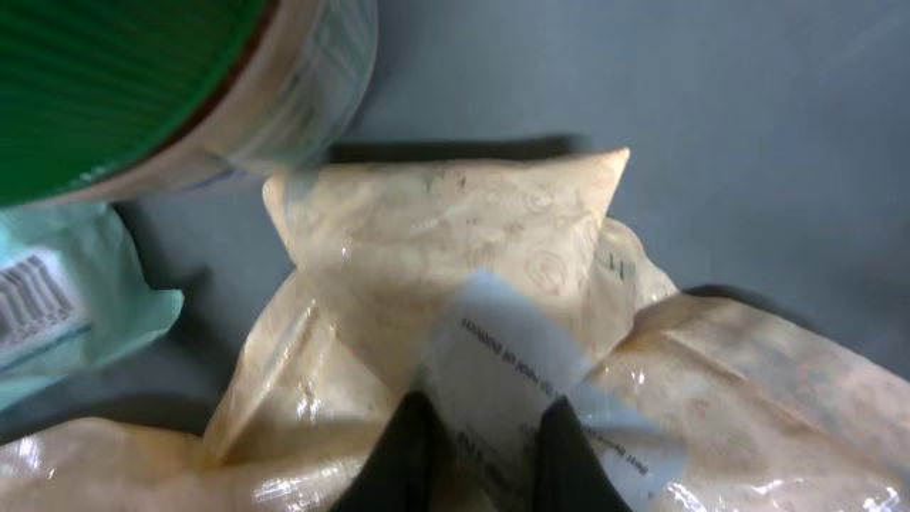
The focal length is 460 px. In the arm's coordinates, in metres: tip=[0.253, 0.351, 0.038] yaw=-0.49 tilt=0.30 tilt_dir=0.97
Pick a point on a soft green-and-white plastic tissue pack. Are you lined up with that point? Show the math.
Soft green-and-white plastic tissue pack: at (83, 312)
Spot straight below the gripper: (451, 420)
Offset right in the picture ≈ -0.070 m
Offset up in the picture ≈ 0.024 m
Picture right, in the arm's axes = (cos(yaw), sin(yaw)) = (cos(-0.49), sin(-0.49)) = (0.882, -0.471)
Picture up, in the arm's axes = (-sin(yaw), cos(yaw)) = (0.471, 0.882)
Move = offset right × picture right + offset up × picture up = -0.070 × (0.882, -0.471) + 0.024 × (0.471, 0.882) = (-0.050, 0.054) m
Target = tip + move = (0.253, 0.351) + (-0.050, 0.054) = (0.203, 0.405) m
Distance to move = √((-0.050)² + 0.054²) = 0.074 m
Lined up (within 0.02 m)? 0.074 ≥ 0.02, so no
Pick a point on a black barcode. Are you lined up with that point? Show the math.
Black barcode: at (36, 305)
Spot straight below the gripper: (451, 420)
Offset right in the picture ≈ -0.077 m
Offset up in the picture ≈ 0.026 m
Picture right, in the arm's axes = (cos(yaw), sin(yaw)) = (cos(-0.49), sin(-0.49)) = (0.882, -0.471)
Picture up, in the arm's axes = (-sin(yaw), cos(yaw)) = (0.471, 0.882)
Move = offset right × picture right + offset up × picture up = -0.077 × (0.882, -0.471) + 0.026 × (0.471, 0.882) = (-0.056, 0.059) m
Target = tip + move = (0.253, 0.351) + (-0.056, 0.059) = (0.197, 0.410) m
Distance to move = √((-0.056)² + 0.059²) = 0.081 m
Lined up (within 0.02 m)? 0.081 ≥ 0.02, so no
